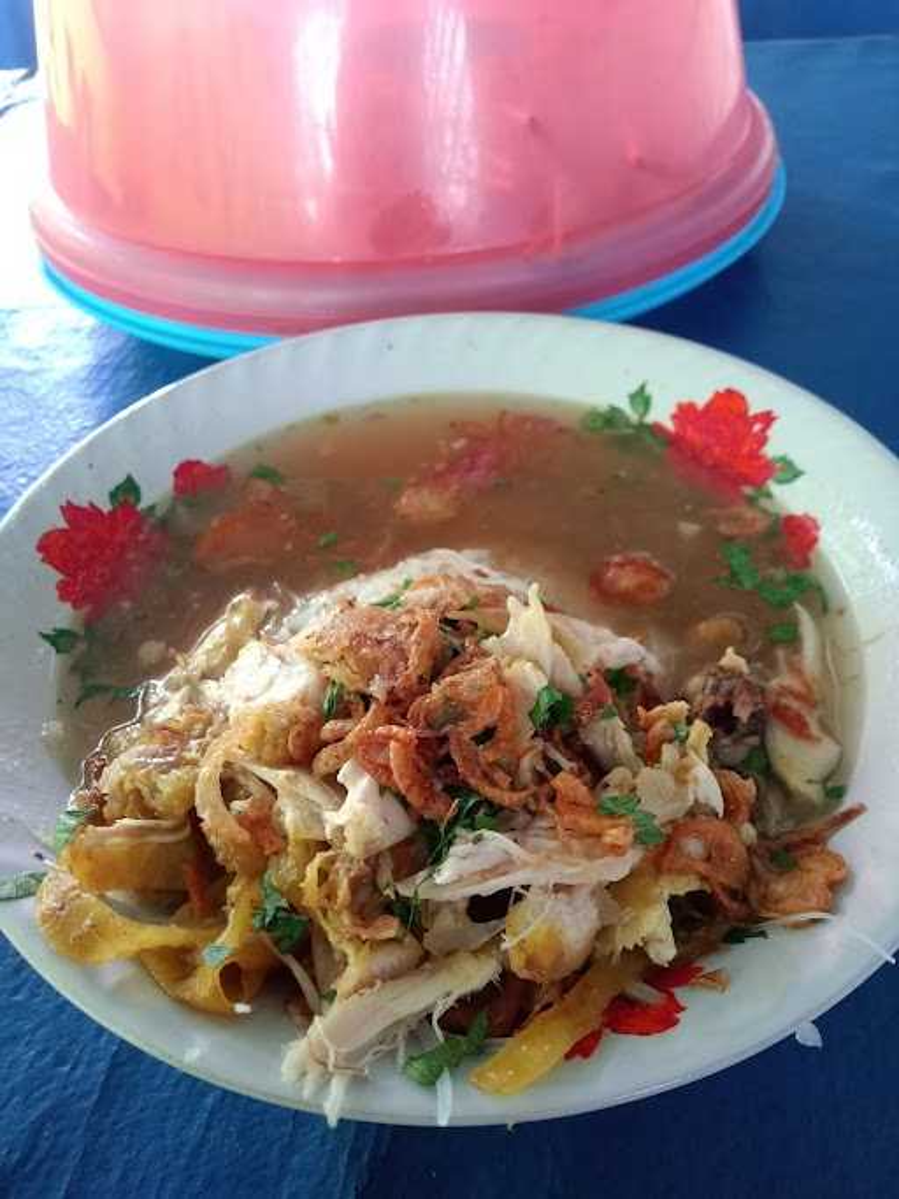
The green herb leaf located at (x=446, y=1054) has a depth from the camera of 14.5 inches.
